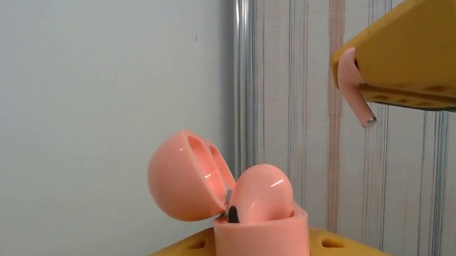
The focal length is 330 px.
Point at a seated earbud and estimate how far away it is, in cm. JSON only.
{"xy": [262, 193], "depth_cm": 7.4}
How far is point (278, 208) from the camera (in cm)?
7.4
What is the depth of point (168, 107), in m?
0.749
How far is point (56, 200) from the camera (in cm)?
54.7
